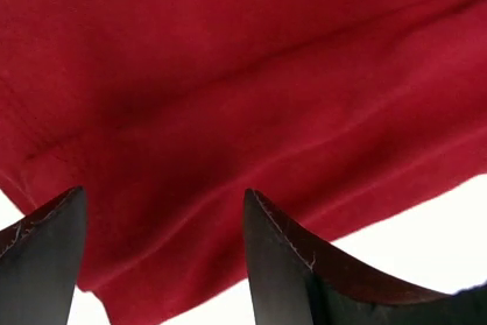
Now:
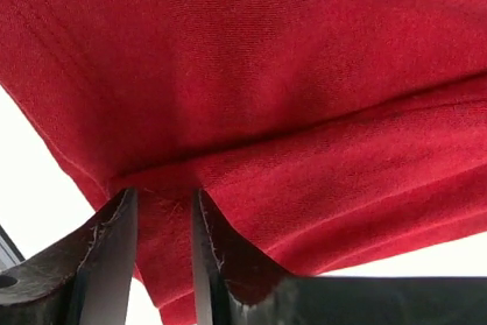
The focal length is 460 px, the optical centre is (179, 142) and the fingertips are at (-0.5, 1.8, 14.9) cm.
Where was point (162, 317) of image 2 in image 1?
[111, 319]
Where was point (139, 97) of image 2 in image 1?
[20, 77]
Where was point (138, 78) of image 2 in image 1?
[15, 59]
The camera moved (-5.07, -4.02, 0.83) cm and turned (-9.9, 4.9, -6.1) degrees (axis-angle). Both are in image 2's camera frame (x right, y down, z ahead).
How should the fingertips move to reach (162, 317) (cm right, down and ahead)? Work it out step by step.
Match in image 1: (111, 319)
Lens distortion: small
Corrected for the turn = (111, 319) rotated by (9.9, -4.9, 6.1) degrees = (61, 225)
Parallax in x = 61 - 162 = -101 px
Pixels from centre = 61 - 179 = -118 px
Depth = (focal length · move right - pixels from centre · move ahead) / parallax = (460 · (-5.07) - (-118) · 0.83) / (-101) = (-2332.2 - (-97.94)) / (-101) = -2234.26 / (-101) = 22.1 cm
Right of the camera = (x - centre x) · depth / focal length = (162 - 179) · 22.1 / 460 = -0.8 cm
Down from the camera = (y - centre y) · depth / focal length = (317 - 142) · 22.1 / 460 = 8.4 cm
From the fingertips = (right, down, depth) - fingertips = (-0.8, 8.4, 22.1) - (-0.5, 1.8, 14.9) = (-0.3, 6.6, 7.2) cm
Between the fingers? no
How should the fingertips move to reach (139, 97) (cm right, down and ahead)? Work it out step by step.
Match in image 1: (20, 77)
Lens distortion: small
Corrected for the turn = (20, 77) rotated by (9.9, -4.9, 6.1) degrees = (-21, -31)
Parallax in x = -21 - 139 = -160 px
Pixels from centre = -21 - 179 = -200 px
Depth = (focal length · move right - pixels from centre · move ahead) / parallax = (460 · (-5.07) - (-200) · 0.83) / (-160) = (-2332.2 - (-166)) / (-160) = -2166.2 / (-160) = 13.5 cm
Right of the camera = (x - centre x) · depth / focal length = (139 - 179) · 13.5 / 460 = -1.2 cm
Down from the camera = (y - centre y) · depth / focal length = (97 - 142) · 13.5 / 460 = -1.3 cm
From the fingertips = (right, down, depth) - fingertips = (-1.2, -1.3, 13.5) - (-0.5, 1.8, 14.9) = (-0.7, -3.1, -1.4) cm
Between the fingers? no
